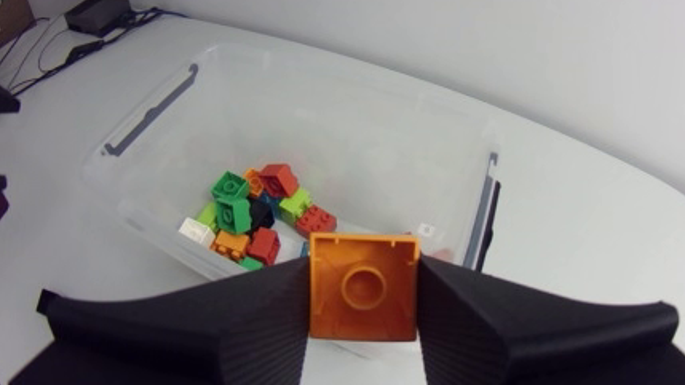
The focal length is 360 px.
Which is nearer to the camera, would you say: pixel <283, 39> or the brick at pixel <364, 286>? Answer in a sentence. I'd say the brick at pixel <364, 286>.
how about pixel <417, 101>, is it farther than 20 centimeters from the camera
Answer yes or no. yes
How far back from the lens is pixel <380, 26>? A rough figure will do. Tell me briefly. 54 centimeters, roughly.
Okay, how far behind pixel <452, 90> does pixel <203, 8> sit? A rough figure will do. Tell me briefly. 13 centimeters behind.
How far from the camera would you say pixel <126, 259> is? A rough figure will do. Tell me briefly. Approximately 37 centimeters.
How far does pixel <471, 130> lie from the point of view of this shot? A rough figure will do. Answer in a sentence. It's roughly 26 centimeters from the lens.
